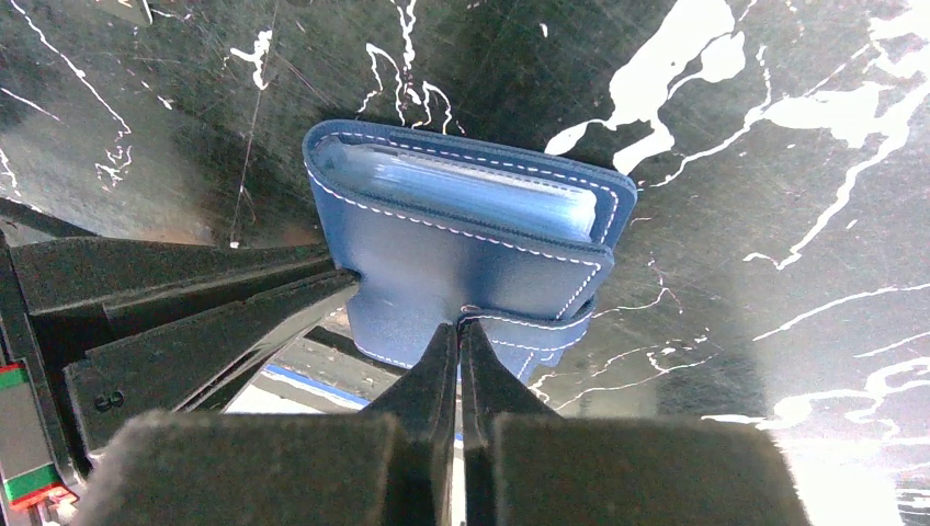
Query: What is the depth value of the wallet at (473, 225)? Measure in cm. Roughly is fine.
Result: about 11 cm
